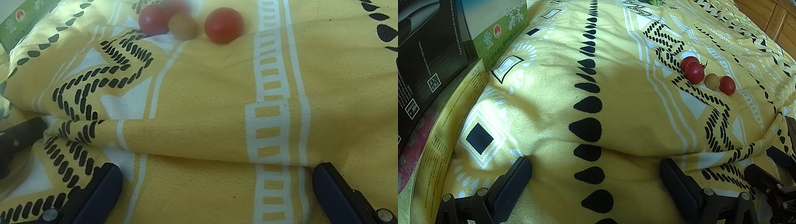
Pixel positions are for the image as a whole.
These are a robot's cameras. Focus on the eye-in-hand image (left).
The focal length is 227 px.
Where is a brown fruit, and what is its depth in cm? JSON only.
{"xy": [182, 26], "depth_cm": 16.8}
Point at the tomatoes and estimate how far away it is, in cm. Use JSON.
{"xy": [154, 20], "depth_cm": 18.1}
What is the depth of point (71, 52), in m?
0.183
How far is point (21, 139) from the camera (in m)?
0.115
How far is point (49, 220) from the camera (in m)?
0.058
